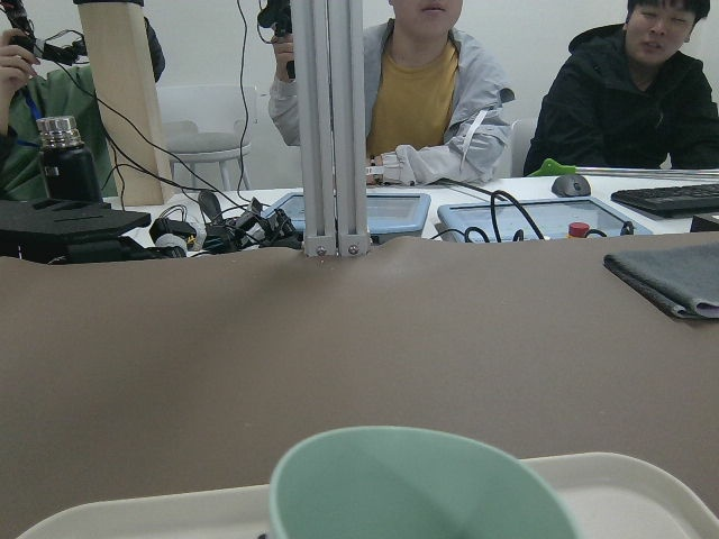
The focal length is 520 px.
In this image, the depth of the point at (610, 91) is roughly 1494 mm.
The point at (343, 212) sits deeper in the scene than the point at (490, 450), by 356 mm.
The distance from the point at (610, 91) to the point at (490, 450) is 1593 mm.
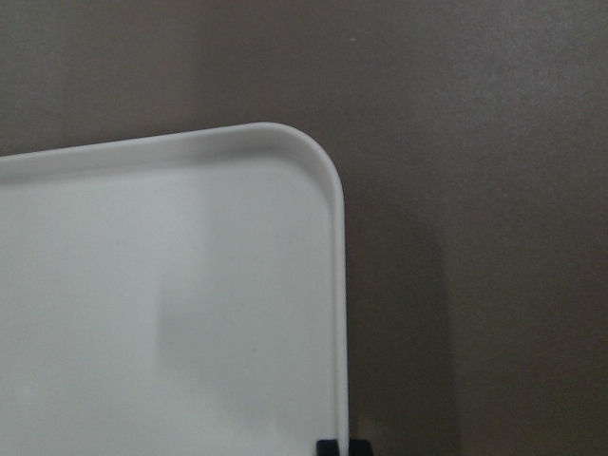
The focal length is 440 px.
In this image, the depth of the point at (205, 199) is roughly 201 mm.
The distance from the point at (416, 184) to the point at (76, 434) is 186 mm.
